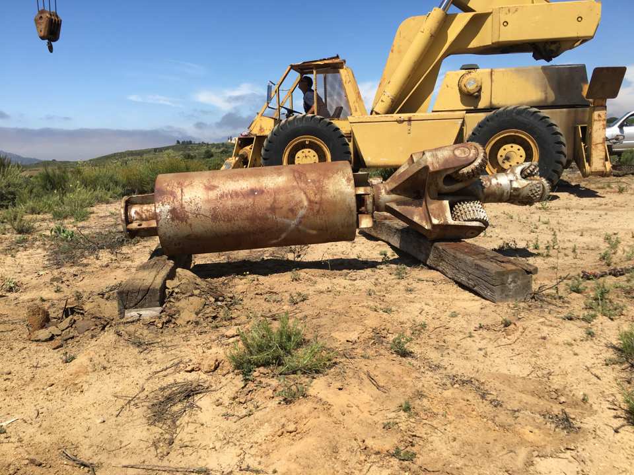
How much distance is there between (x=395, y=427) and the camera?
193cm

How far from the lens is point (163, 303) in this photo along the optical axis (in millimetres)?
3240

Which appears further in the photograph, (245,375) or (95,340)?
(95,340)

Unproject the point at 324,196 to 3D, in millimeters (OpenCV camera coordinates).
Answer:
(62, -336, 3697)

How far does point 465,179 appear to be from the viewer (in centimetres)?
379

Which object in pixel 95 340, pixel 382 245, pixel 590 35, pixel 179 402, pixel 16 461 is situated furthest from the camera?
pixel 590 35

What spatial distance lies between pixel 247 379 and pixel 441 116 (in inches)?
262

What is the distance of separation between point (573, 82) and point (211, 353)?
25.2 feet

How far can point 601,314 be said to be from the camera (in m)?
2.92

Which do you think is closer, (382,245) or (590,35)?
(382,245)

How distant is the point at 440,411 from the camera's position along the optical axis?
204 centimetres

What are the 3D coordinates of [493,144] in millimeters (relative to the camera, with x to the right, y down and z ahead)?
(2940, -1544, 7562)

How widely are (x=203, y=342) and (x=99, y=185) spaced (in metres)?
8.47

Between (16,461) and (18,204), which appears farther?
(18,204)

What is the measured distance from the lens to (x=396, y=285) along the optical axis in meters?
3.72

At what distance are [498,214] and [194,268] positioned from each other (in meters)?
4.42

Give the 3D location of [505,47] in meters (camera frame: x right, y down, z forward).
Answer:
(3.42, -3.46, 8.25)

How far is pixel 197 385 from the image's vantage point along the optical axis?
7.59 ft

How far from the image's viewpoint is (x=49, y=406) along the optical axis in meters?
2.24

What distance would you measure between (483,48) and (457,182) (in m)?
5.56

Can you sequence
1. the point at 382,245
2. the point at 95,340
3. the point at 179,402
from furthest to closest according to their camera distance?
1. the point at 382,245
2. the point at 95,340
3. the point at 179,402

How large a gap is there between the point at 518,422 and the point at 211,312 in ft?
6.73

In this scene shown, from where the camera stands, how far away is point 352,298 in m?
3.38
